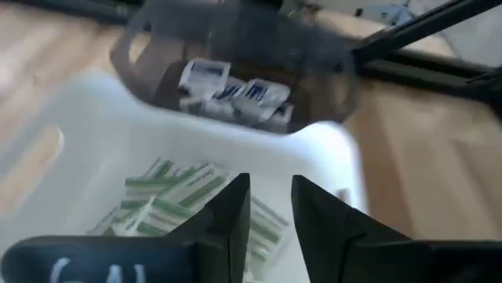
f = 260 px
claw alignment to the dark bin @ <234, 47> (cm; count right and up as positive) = -3.3, 6.0
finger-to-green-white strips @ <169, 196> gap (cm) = 11.9
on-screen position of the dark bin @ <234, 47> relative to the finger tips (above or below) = above
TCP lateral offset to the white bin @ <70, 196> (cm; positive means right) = -13.8
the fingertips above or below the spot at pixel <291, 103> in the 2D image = below
